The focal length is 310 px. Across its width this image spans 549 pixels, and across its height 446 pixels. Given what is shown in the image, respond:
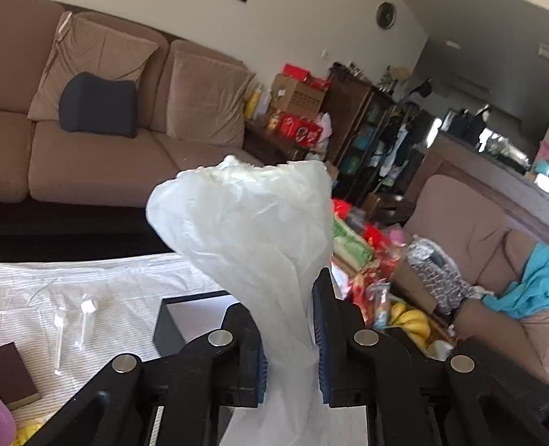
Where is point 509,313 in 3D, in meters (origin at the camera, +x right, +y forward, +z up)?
(1.178, 1.230, -0.495)

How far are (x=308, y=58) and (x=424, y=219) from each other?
158.1cm

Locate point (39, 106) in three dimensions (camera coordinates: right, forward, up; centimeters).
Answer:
(-102.3, 100.8, 47.1)

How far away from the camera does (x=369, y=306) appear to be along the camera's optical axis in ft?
2.307

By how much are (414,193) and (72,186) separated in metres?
2.054

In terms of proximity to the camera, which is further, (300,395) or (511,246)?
(511,246)

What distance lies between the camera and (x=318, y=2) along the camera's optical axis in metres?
2.030

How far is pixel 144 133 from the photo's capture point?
1.423 m

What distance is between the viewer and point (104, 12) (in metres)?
1.196

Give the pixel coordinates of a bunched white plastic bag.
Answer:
[243,225]

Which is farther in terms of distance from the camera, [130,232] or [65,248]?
[130,232]

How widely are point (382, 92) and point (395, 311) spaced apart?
7.484ft

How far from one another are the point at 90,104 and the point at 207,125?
696mm

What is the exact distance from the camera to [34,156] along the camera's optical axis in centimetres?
84.3

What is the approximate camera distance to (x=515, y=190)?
1619 millimetres

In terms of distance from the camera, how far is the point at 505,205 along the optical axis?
5.459 ft

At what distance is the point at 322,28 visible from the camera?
221.6 cm

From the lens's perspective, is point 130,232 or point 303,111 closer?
point 130,232
